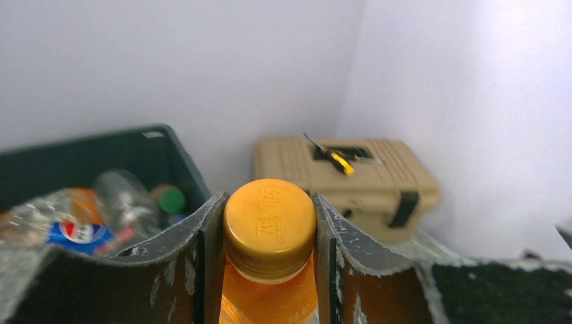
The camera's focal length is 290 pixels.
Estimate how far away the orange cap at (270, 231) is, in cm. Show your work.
True size ≈ 4.2 cm
Endpoints: (270, 179), (270, 283)
Size in the image = 283 − 179 = 104 px
Distance = focal length × true size ÷ size in the image = 290 × 4.2 ÷ 104 = 11.7 cm
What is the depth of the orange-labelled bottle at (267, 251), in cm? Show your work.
True size ≈ 3.3 cm
Endpoints: (226, 251), (311, 251)
Size in the image = 311 − 226 = 85 px
Distance = focal length × true size ÷ size in the image = 290 × 3.3 ÷ 85 = 11.3 cm
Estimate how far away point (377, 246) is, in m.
0.082
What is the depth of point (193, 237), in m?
0.086
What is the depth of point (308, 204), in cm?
12.0
